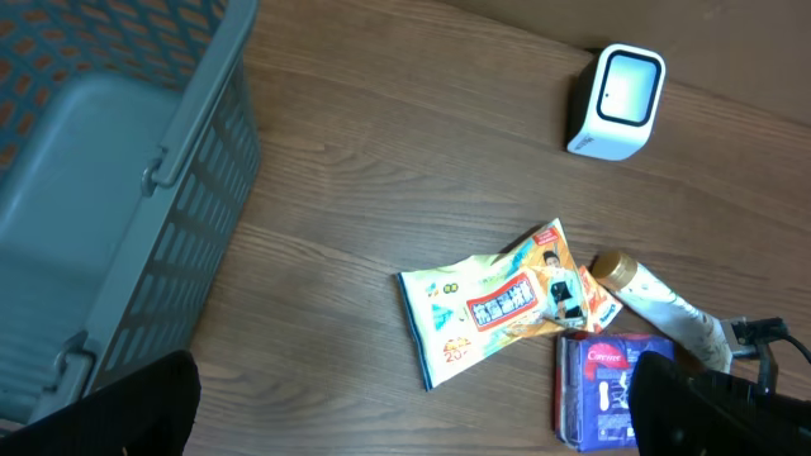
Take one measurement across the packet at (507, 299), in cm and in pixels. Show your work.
Real span ≈ 20.5 cm
Edges: (413, 332), (580, 274)
Span in pixels = √((580 − 413)² + (332 − 274)²) = 177 px
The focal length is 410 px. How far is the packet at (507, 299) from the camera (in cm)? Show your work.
Distance = focal length × real span ÷ span in pixels = 410 × 20.5 ÷ 177 = 47.5 cm
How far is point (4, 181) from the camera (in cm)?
42.0
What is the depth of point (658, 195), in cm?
57.2
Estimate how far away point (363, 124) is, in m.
0.530
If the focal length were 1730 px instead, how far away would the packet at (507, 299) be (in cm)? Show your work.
Distance = focal length × real span ÷ span in pixels = 1730 × 20.5 ÷ 177 = 200.4 cm
